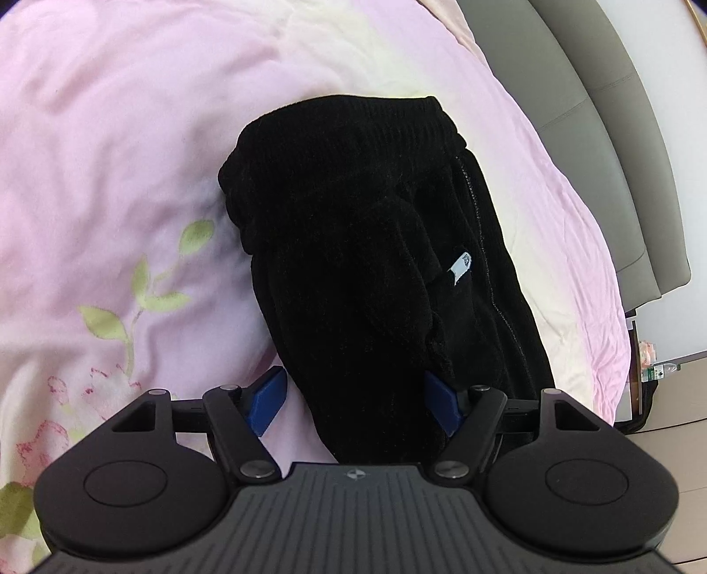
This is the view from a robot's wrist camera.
What's the depth of the spot at [211, 81] in this frame? (in meters)
Around 0.16 m
Estimate how far the spot at [214, 147] lies from the spot at [211, 81] in the physical scene. (in meters)
Around 0.05 m
Please report the distance between the lens and the spot at [214, 147]. (in meters)
Around 0.16 m
Depth comparison between the spot at [603, 429] and the spot at [313, 243]: which is farther?
The spot at [313, 243]
How far are the spot at [115, 113] and the spot at [313, 243] from each other? (in meters)
Around 0.14 m
